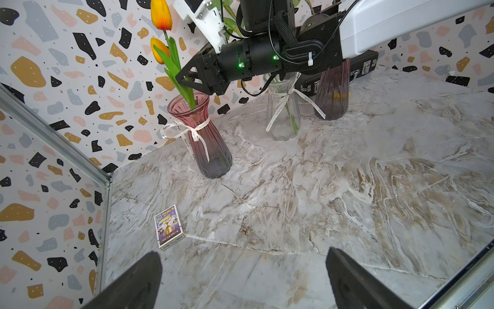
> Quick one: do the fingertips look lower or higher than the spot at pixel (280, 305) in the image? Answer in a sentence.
The fingertips are higher in the image.
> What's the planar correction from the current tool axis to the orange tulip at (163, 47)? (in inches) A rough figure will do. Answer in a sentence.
It's 6 in left and 5 in up in the gripper's frame.
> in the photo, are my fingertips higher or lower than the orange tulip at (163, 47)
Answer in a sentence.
In the photo, the fingertips appear lower than the orange tulip at (163, 47).
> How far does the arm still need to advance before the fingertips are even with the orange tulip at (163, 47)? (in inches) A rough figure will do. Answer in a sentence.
Along the gripper's pointing direction, the orange tulip at (163, 47) lies ahead of the fingertips by 12 in.
